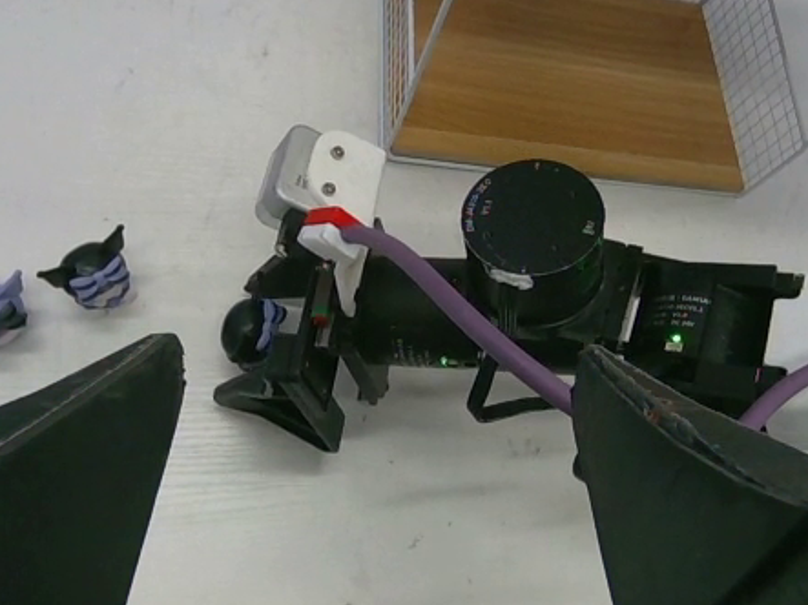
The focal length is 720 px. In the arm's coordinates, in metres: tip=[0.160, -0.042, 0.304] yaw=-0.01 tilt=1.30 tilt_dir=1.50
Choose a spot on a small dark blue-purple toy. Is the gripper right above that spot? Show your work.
Small dark blue-purple toy: pixel (93, 274)
Spot straight below the gripper: (274, 498)
Offset right in the picture ~ -0.110 m
Offset up in the picture ~ 0.108 m
Picture right, in the arm's axes = (cos(yaw), sin(yaw)) = (cos(-0.01), sin(-0.01)) = (1.000, -0.010)
Picture up, in the arm's axes = (-sin(yaw), cos(yaw)) = (0.010, 1.000)
Move = offset right * picture right + offset up * picture up = -0.110 * (1.000, -0.010) + 0.108 * (0.010, 1.000) = (-0.109, 0.109) m
Goal = tip + move = (0.160, -0.042) + (-0.109, 0.109) = (0.051, 0.067) m
Length of the move = sqrt((-0.109)**2 + 0.109**2) = 0.154 m
Lined up (within 0.02 m)? 0.154 >= 0.02, so no
